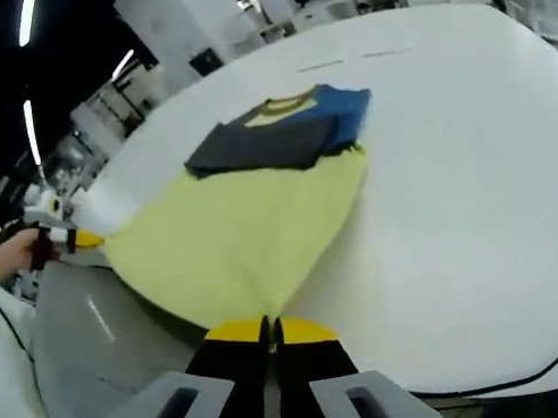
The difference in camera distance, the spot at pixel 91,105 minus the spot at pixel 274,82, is 4238 millimetres.
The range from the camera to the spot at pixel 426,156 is 214 millimetres.
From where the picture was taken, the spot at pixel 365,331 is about 151 millimetres away.
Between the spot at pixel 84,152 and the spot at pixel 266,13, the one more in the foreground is the spot at pixel 266,13.
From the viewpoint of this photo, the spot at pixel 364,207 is 218 millimetres away.
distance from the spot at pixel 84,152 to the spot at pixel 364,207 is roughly 7040 millimetres
